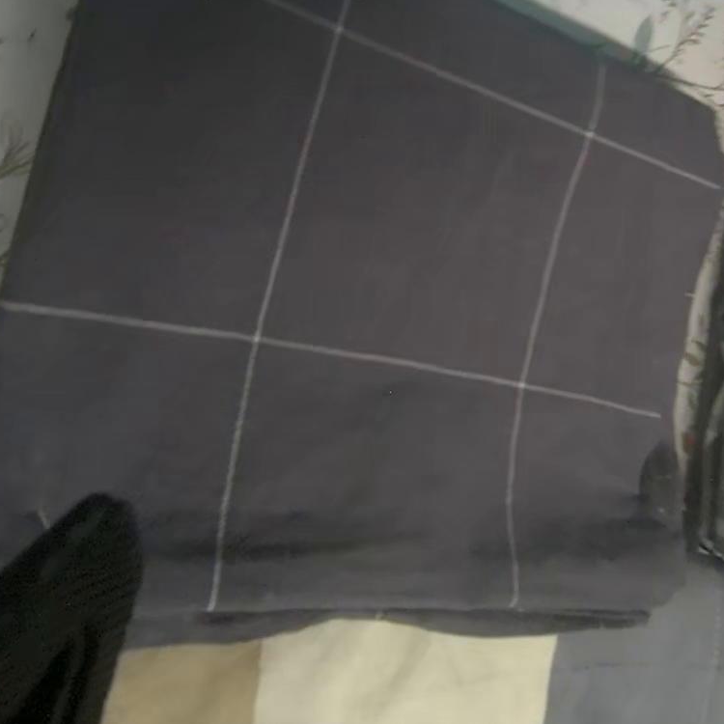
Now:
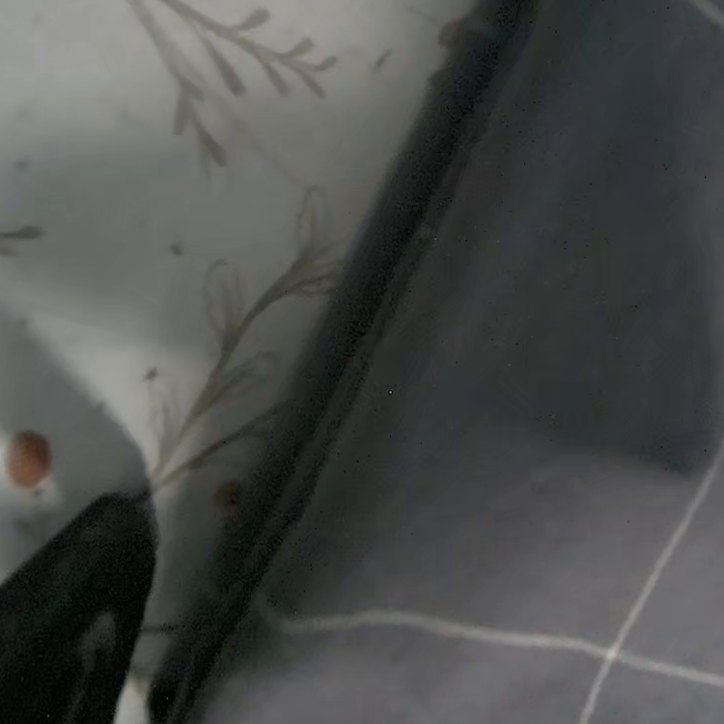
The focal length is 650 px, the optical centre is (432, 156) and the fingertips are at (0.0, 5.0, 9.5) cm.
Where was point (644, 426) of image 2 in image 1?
[229, 196]
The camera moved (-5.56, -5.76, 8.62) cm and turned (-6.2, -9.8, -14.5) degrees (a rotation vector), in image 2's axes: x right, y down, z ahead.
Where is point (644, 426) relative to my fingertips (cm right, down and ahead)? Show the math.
Same point in image 1: (229, 196)
Lens distortion: small
Corrected for the turn = (229, 196) rotated by (6.2, 9.8, 14.5) degrees = (350, 89)
Disparity in y = 89 - 426 = -337 px
Pixels from centre = 89 - 156 = -67 px
Depth = (focal length * move down - pixels from centre * move ahead) / disparity = (650 * (-5.76) - (-67) * 8.62) / (-337) = (-3744 - (-577.54)) / (-337) = -3166.46 / (-337) = 9.4 cm
Right of the camera ≈ 3.1 cm
Down from the camera ≈ 3.7 cm
From the fingertips = (right, down, depth) - fingertips = (3.1, 3.7, 9.4) - (0.0, 5.0, 9.5) = (3.1, -1.3, -0.1) cm
Would the fingertips close on that exact spot? maybe
